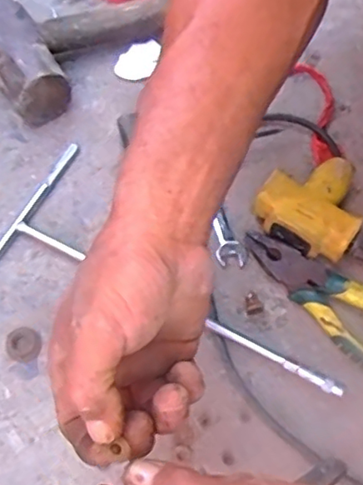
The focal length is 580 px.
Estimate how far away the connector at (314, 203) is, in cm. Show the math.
Opposite edges: (256, 217), (362, 217)
Actual size: about 8.8 cm
Size in the image = 362 - 256 = 106 px
Distance = focal length * actual size / size in the image = 580 * 8.8 / 106 = 48.2 cm
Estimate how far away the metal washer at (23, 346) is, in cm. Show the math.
Opposite edges: (5, 344), (42, 344)
Actual size: about 2.8 cm
Size in the image = 42 - 5 = 37 px
Distance = focal length * actual size / size in the image = 580 * 2.8 / 37 = 43.9 cm
